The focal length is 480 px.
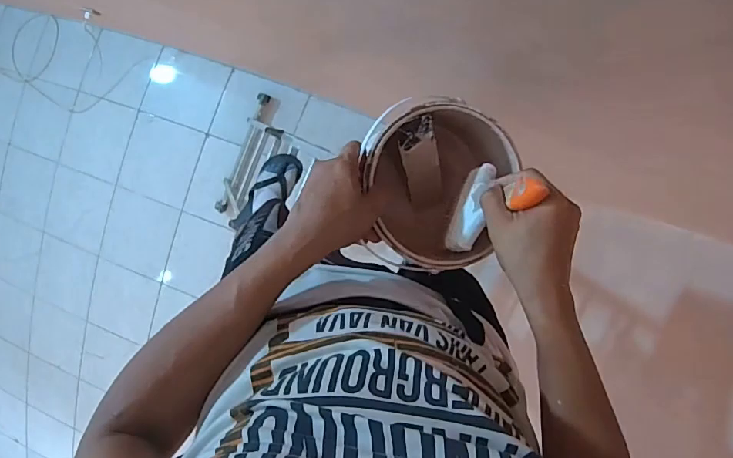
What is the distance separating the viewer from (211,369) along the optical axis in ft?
1.249

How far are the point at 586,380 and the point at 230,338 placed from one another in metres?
0.315

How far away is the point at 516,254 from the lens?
1.299ft

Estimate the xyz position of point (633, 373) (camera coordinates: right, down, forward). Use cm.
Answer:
(77.7, 40.6, 118.0)

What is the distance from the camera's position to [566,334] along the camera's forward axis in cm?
38.0

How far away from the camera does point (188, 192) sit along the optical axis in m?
2.316

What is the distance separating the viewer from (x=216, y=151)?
2.278m

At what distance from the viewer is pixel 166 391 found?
13.73 inches

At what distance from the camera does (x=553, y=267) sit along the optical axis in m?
0.385

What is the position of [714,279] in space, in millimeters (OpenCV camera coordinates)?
(877, 106, 965)

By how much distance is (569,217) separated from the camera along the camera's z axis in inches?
15.59

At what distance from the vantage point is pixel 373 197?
472mm

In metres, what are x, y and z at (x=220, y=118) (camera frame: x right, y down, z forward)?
(-0.734, -0.562, 2.277)
